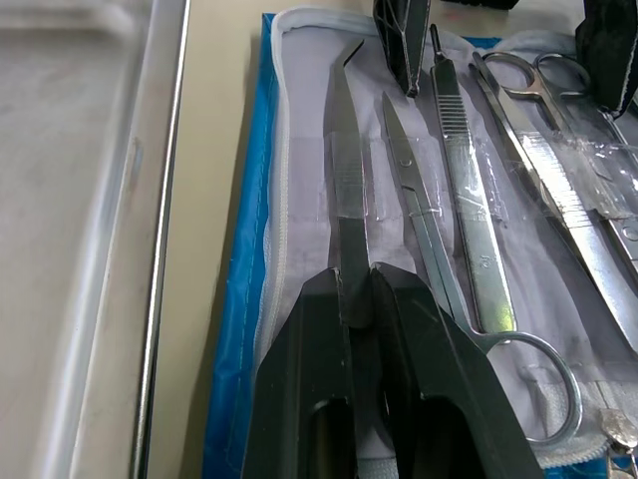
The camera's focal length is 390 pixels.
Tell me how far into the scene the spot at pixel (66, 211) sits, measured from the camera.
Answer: It's roughly 4.7 in from the lens.
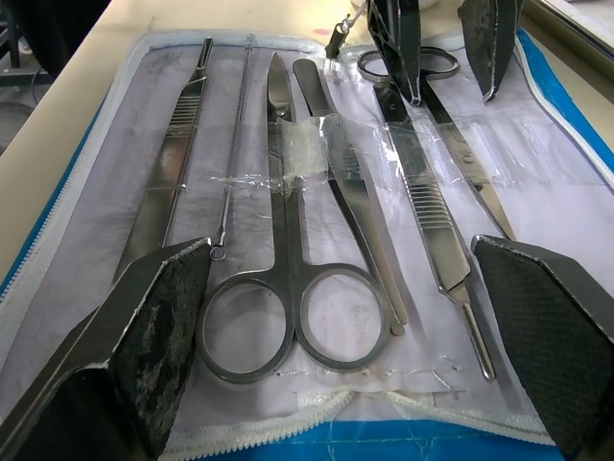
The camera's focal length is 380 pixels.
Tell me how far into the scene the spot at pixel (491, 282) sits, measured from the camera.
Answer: It's roughly 3.5 in from the lens.
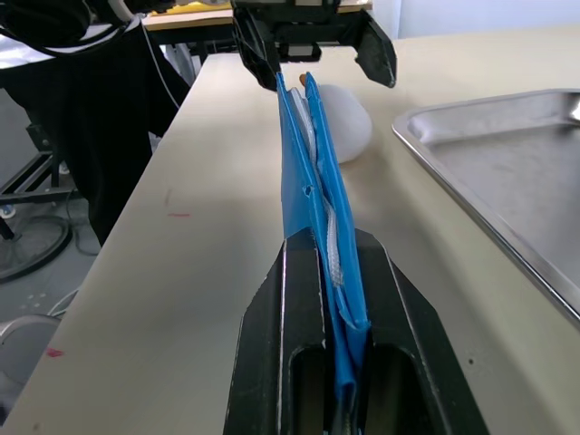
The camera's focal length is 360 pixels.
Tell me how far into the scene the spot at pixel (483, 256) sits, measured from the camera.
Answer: It's roughly 7.7 in from the lens.
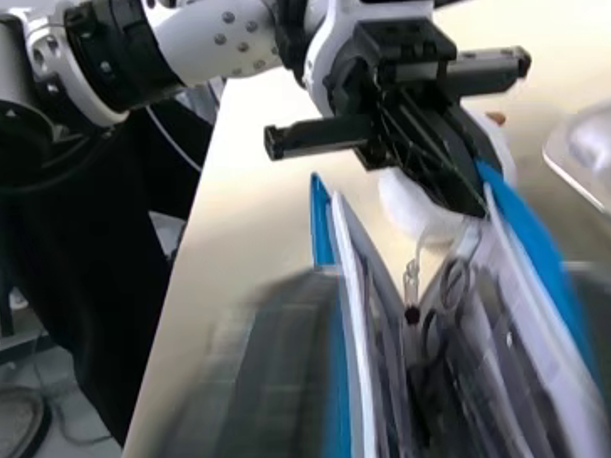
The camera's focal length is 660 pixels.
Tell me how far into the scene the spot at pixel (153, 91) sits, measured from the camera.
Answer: It's roughly 14.4 in from the lens.
